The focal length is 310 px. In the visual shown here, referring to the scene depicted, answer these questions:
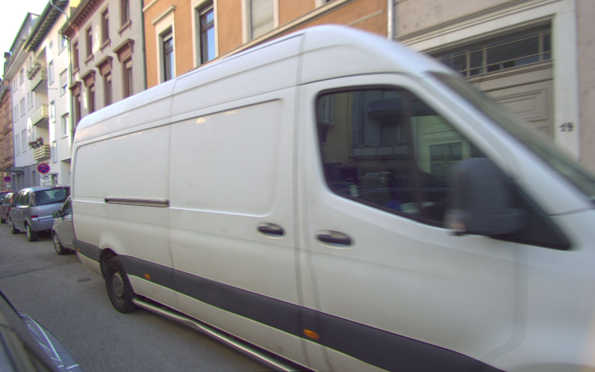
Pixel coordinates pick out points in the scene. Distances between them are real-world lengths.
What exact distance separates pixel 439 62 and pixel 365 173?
63 centimetres

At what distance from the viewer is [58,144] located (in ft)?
71.1

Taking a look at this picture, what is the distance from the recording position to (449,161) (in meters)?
1.45

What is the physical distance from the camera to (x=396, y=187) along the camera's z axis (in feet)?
5.52

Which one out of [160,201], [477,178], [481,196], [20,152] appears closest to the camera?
[481,196]

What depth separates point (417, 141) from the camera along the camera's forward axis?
1.48 meters

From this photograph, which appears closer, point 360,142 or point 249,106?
point 360,142

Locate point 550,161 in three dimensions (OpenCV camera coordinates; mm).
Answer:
(1009, -91, 1210)

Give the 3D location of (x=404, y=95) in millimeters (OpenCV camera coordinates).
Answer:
(539, -421, 1491)

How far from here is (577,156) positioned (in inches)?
46.7

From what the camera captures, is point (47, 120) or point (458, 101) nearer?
point (458, 101)

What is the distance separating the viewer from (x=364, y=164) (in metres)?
1.68

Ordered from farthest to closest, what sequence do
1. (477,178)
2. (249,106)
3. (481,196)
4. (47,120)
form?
1. (47,120)
2. (249,106)
3. (477,178)
4. (481,196)

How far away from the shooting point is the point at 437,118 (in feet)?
4.87

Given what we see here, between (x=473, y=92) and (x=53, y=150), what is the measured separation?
2822 centimetres

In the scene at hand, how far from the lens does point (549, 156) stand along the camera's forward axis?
4.01 ft

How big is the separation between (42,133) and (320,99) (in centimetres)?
3224

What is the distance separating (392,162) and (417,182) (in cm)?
23

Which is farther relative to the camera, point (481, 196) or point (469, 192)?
point (469, 192)

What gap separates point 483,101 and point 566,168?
1.30 ft

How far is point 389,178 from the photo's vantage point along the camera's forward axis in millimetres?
1550

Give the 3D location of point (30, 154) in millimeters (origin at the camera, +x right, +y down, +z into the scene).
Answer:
(-23404, -2640, 27596)

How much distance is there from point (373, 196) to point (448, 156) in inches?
15.8
